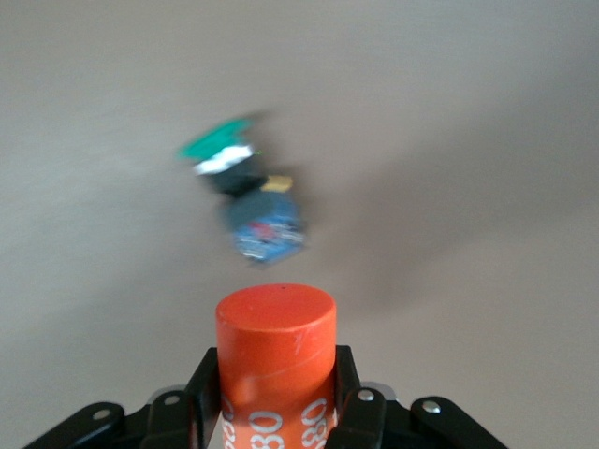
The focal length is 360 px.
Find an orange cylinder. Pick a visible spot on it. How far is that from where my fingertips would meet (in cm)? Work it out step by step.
Where the fingertips would meet: at (279, 365), depth ≈ 16.4 cm
Orange cylinder: at (275, 327), depth ≈ 11.6 cm
Ahead = object depth − fingertip depth = 11.6 − 16.4 = -4.8 cm
Right of the fingertips ≈ 0.2 cm
Down from the fingertips ≈ -3.1 cm
Total distance = √(ahead² + right² + down²) = √((-4.8)² + 0.2² + (-3.1)²) = 5.7 cm
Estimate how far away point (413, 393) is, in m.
0.274
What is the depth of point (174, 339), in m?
0.259
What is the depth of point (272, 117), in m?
0.207
